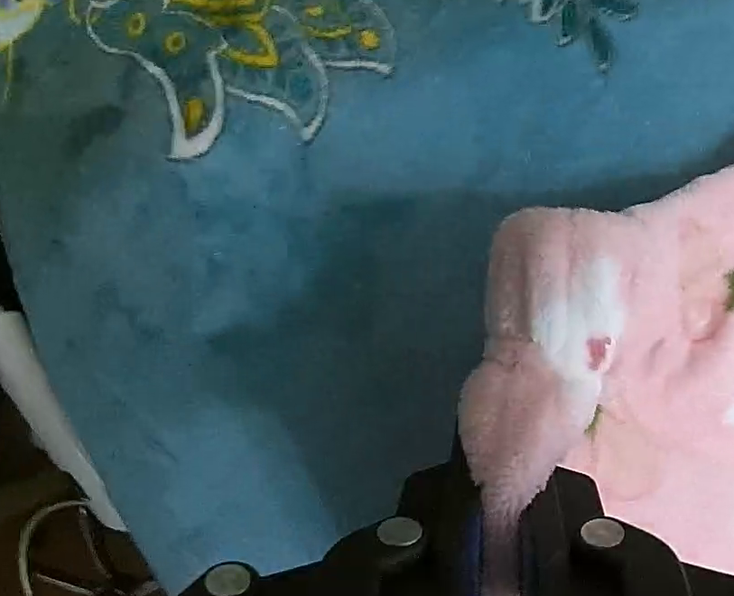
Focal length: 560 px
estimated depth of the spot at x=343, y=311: 0.191 meters
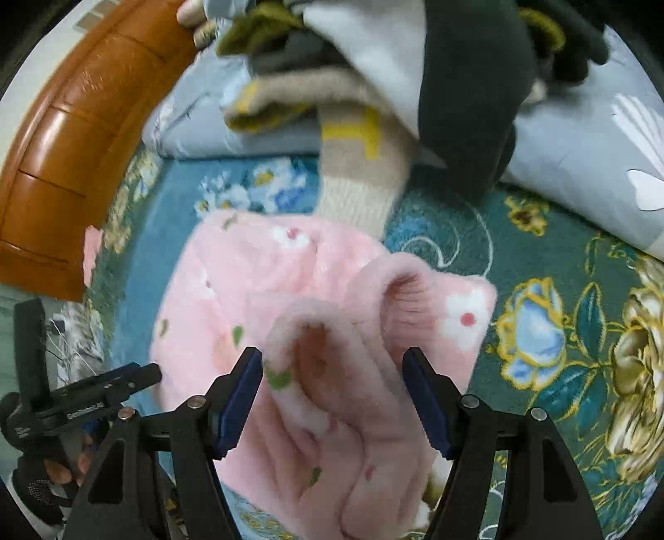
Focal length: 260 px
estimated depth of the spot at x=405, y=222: 0.205 meters
